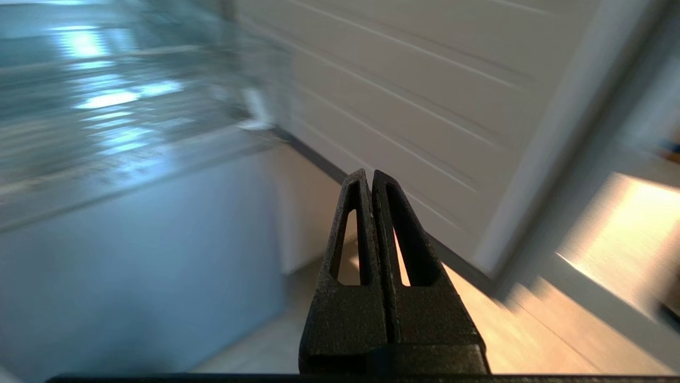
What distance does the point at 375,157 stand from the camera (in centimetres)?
42.5

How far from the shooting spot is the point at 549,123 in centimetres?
26.6

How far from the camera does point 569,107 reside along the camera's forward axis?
25.4 centimetres

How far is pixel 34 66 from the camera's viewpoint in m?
0.53

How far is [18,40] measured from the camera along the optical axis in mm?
511

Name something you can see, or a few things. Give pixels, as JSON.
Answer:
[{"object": "drawer", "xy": [117, 117]}]

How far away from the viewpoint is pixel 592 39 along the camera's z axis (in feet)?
0.74

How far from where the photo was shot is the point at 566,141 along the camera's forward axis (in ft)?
0.88

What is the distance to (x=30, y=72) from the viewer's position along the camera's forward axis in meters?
0.53
